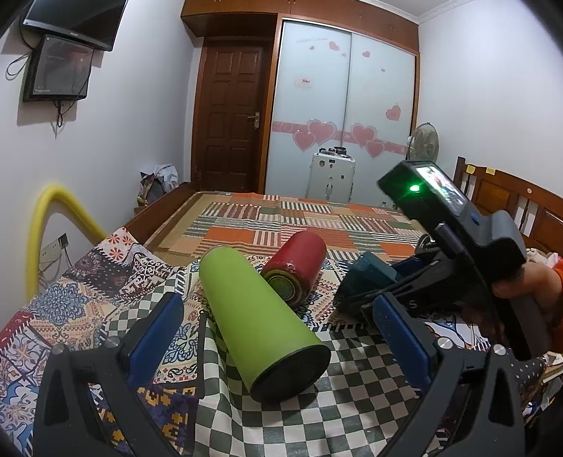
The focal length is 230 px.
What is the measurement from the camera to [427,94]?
65.46 inches

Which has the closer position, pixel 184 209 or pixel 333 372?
pixel 333 372

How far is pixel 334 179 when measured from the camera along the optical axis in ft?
5.932

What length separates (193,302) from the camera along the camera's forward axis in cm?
23.0

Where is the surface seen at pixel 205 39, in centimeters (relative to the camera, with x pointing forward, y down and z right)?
(199.8, -237.6, -93.8)

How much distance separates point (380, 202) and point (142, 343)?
252.1cm

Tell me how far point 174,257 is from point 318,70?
6.827 ft

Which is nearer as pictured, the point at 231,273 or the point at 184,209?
the point at 231,273

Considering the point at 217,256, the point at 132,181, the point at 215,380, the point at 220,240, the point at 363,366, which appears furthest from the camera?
the point at 132,181

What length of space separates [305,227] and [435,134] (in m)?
1.586

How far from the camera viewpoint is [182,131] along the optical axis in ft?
7.888

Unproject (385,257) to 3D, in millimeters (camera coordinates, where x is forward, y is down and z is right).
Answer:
(788, 110, 389)

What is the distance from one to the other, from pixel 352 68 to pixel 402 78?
57.5cm

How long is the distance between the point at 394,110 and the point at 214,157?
84.87 inches

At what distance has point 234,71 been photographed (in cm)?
223.2

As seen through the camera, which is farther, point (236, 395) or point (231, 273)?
point (231, 273)

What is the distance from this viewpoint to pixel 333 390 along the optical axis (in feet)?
0.499

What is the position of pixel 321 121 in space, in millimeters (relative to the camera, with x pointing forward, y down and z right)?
(1985, -1024, 384)

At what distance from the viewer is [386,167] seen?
2.161m

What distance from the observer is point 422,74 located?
1.671 meters

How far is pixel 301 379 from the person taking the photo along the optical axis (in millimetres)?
139

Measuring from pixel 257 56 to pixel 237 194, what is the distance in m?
2.035

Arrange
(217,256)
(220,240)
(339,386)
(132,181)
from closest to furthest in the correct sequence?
(339,386) < (217,256) < (220,240) < (132,181)
